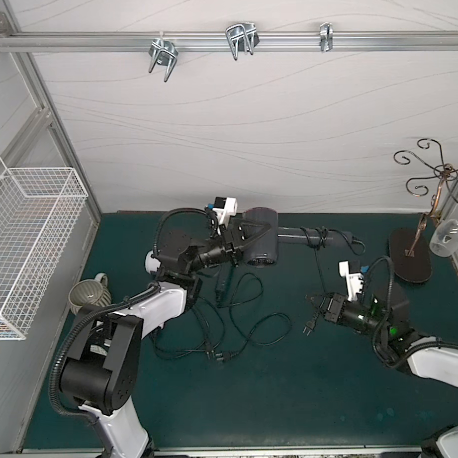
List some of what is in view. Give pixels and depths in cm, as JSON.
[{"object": "clear wine glass", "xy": [447, 235], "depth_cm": 87.0}, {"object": "small metal clamp", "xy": [326, 38], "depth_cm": 80.7}, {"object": "aluminium top rail", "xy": [3, 40], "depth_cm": 77.8}, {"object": "metal glass holder stand", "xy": [442, 174], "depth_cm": 89.8}, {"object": "metal u-bolt bracket", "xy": [242, 37], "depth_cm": 78.9}, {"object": "green dryer black cord", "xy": [290, 320], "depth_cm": 96.9}]
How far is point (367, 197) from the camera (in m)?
1.202
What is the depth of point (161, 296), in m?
0.628
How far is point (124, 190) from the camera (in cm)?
116.5
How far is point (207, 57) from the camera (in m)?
0.880
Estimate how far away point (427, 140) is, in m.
0.954
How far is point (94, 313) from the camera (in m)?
0.513
